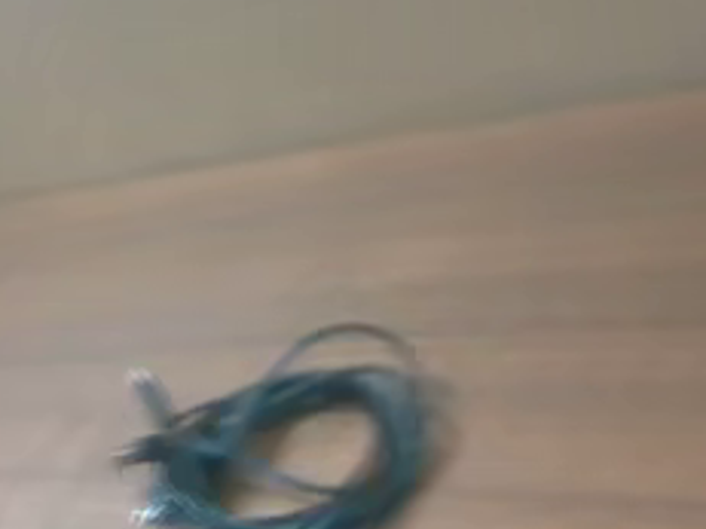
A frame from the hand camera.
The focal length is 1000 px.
Operator: Can you tell me whether the spot at pixel (221, 261) or the spot at pixel (224, 120) is closer to the camera? Tell me briefly.
Robot: The spot at pixel (221, 261) is closer.
Operator: What is the range offset of the spot at pixel (227, 298) behind the spot at pixel (337, 392)? Measure in centimetres. Tell me briefly.
Robot: The spot at pixel (227, 298) is farther by 12.8 cm.
Operator: What's the distance to the spot at pixel (276, 151) from the camera position? Measure in centimetres. Tell me briefly.
Robot: Approximately 75.2 cm.
Operator: is the spot at pixel (649, 298) behind the spot at pixel (484, 142) depth-wise
True or false?
Robot: False
Operator: Can you estimate how far the spot at pixel (224, 120) is from the spot at pixel (649, 298)? Measure in centimetres. Tell me briefly.
Robot: About 40.1 cm, straight-line.
Operator: Distance from the spot at pixel (227, 298) to the spot at pixel (337, 392)? Measure in centimetres. Tell me briefly.
Robot: Approximately 15.0 cm.
